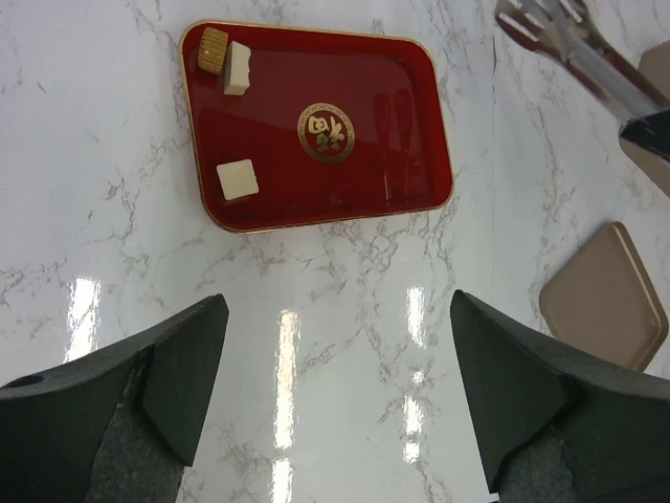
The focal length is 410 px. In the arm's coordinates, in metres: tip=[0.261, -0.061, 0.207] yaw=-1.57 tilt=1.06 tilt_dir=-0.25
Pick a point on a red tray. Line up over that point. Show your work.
Red tray: pixel (378, 162)
Spot straight below the gripper: (238, 305)
Offset right in the picture ≈ 0.126 m
Offset up in the picture ≈ 0.134 m
Picture right, in the arm's axes = (cos(yaw), sin(yaw)) = (cos(-1.57), sin(-1.57)) = (0.001, -1.000)
Picture up, in the arm's axes = (-sin(yaw), cos(yaw)) = (1.000, 0.001)
Move = offset right * picture right + offset up * picture up = 0.126 * (0.001, -1.000) + 0.134 * (1.000, 0.001) = (0.134, -0.126) m
Target = tip + move = (0.261, -0.061) + (0.134, -0.126) = (0.395, -0.187) m
Distance to move = sqrt(0.134^2 + (-0.126)^2) = 0.184 m
Lined up to begin with (within 0.02 m)? 0.184 >= 0.02, so no
